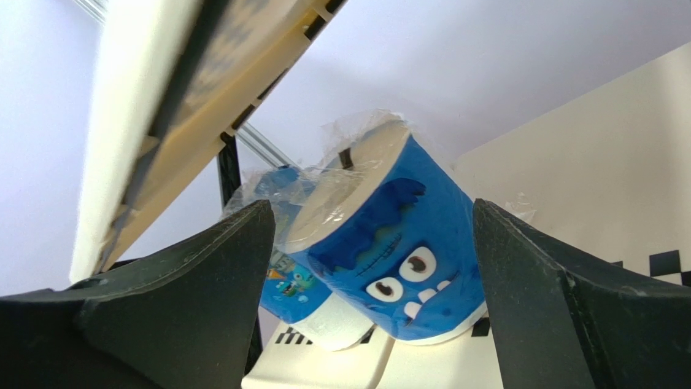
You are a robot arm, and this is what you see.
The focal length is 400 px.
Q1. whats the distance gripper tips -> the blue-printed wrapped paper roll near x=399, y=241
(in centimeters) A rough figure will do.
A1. 7 cm.

